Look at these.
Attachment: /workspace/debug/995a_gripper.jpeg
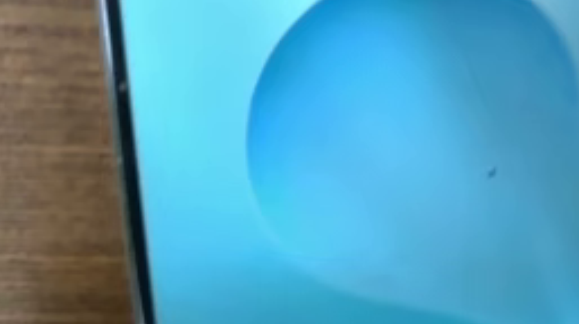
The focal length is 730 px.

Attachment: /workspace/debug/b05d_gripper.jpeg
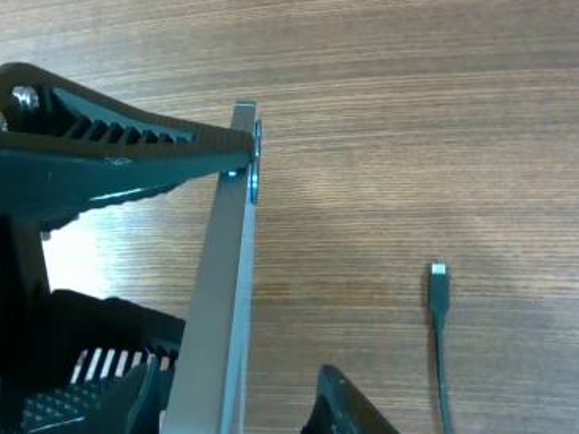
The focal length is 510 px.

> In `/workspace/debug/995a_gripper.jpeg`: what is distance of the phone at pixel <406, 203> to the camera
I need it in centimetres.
8.4cm
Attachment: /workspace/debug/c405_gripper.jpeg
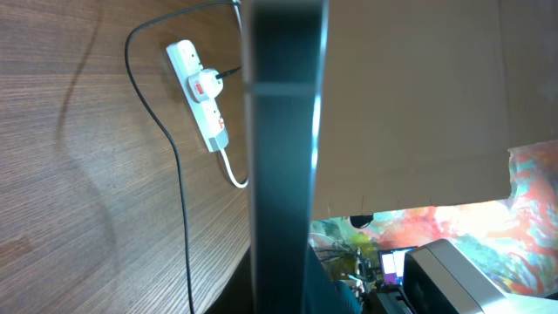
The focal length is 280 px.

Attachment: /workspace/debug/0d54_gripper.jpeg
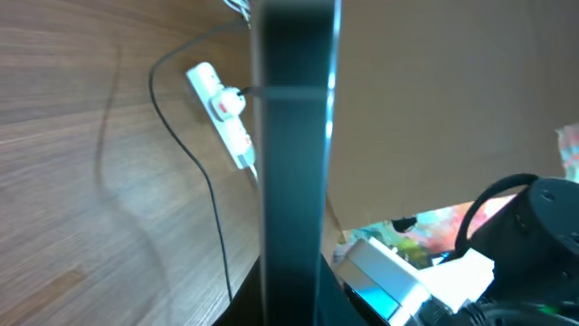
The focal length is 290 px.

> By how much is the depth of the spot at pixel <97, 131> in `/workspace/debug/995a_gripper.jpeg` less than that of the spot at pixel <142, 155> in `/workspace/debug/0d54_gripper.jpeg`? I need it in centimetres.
29.1cm
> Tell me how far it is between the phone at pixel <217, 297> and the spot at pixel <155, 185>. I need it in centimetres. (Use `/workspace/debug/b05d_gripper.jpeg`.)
3.8cm
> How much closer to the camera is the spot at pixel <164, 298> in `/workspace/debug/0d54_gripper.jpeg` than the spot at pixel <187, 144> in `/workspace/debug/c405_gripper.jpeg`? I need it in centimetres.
14.2cm
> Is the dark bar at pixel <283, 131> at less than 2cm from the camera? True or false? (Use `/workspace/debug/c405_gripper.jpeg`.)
false
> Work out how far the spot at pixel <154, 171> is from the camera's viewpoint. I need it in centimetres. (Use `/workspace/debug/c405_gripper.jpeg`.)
41.0cm
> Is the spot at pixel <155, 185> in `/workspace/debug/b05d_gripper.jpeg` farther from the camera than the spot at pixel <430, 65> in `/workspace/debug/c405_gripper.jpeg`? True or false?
false
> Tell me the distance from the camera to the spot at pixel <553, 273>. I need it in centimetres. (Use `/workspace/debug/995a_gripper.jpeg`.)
8.8cm
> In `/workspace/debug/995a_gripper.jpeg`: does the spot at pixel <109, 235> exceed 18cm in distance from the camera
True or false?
false
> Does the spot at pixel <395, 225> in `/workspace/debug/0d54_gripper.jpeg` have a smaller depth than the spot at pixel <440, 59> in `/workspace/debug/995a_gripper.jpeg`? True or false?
false
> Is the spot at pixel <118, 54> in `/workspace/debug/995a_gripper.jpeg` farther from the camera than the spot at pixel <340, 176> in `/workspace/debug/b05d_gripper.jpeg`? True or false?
false
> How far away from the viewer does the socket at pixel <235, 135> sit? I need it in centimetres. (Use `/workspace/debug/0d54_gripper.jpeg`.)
54.8cm
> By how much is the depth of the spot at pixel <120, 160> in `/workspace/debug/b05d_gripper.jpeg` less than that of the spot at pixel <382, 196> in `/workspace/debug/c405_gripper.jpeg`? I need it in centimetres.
81.1cm
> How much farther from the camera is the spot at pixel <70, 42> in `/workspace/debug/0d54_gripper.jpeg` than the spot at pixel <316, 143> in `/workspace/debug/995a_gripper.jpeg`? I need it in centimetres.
25.4cm
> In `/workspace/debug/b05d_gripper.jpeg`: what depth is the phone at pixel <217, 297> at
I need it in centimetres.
9.6cm
